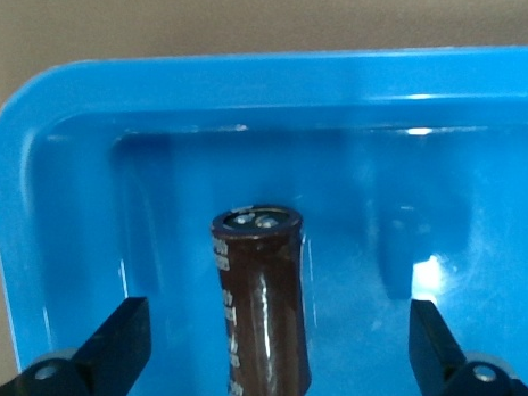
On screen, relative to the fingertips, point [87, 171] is higher.
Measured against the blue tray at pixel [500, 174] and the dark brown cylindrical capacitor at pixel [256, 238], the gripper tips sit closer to the dark brown cylindrical capacitor.
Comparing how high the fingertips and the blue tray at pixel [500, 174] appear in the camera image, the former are lower.
